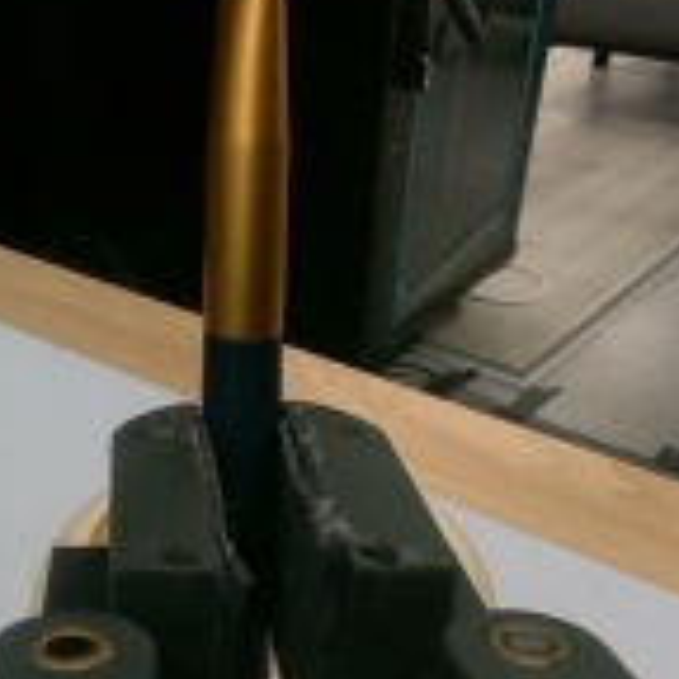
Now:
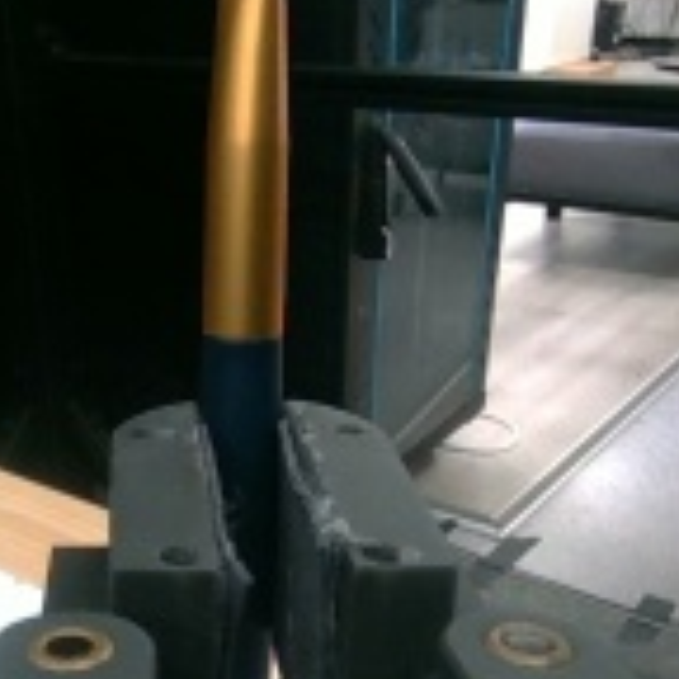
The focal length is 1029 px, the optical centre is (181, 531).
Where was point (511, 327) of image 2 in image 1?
[547, 179]
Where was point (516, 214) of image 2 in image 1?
[560, 61]
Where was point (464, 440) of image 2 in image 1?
[491, 290]
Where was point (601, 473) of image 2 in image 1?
[628, 327]
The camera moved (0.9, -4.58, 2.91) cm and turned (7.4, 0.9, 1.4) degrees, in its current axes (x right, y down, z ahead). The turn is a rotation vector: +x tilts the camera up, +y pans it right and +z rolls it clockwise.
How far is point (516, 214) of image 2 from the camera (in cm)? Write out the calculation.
Same point in image 1: (560, 61)
Lens distortion: small
Corrected for the turn = (560, 61) rotated by (-7.4, -0.9, -1.4) degrees = (515, 207)
Disparity in y = 207 - 214 = -7 px, too small to triangulate
Depth by eye ≈ 373.4 cm
